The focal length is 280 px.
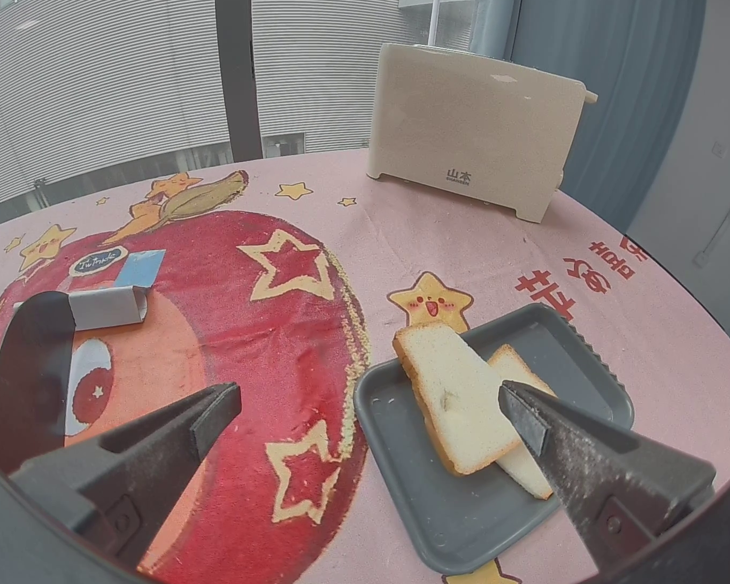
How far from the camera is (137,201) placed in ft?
0.909

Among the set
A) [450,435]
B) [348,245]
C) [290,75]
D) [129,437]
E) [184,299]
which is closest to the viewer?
[129,437]

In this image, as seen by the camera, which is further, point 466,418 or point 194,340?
point 194,340

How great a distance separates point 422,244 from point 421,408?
0.509 ft

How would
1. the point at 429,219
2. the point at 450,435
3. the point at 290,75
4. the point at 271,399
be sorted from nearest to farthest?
the point at 450,435 < the point at 271,399 < the point at 429,219 < the point at 290,75

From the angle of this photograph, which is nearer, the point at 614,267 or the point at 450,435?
the point at 450,435

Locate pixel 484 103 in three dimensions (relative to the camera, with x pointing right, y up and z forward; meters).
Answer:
(0.122, 0.185, 0.231)

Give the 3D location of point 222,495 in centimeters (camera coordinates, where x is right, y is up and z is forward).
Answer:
(-6.5, -9.8, 11.0)

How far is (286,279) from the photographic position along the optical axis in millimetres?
209

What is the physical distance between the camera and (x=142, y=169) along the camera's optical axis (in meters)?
0.553

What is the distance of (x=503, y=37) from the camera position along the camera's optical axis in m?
0.446

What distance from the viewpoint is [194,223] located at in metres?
0.252

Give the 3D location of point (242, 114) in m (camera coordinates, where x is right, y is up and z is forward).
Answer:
(-0.273, 0.384, 0.514)

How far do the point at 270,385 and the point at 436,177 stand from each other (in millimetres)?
272

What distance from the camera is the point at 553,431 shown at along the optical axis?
67 millimetres

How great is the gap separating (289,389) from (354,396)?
0.038m

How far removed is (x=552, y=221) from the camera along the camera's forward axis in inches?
11.94

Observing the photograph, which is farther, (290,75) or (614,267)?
(290,75)

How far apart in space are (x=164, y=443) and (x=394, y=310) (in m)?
0.156

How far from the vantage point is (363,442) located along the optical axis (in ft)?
0.448

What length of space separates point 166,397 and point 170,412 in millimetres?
87

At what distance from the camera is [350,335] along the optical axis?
181 mm

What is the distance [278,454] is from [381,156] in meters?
0.310
